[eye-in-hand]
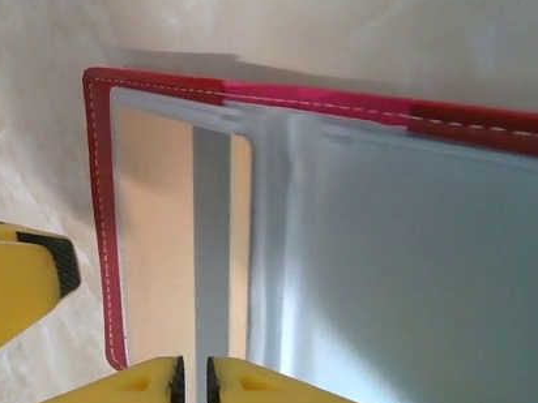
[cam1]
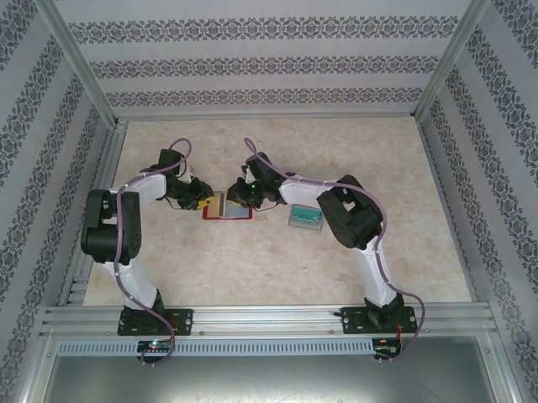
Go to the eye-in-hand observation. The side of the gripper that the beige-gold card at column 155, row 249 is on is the left.
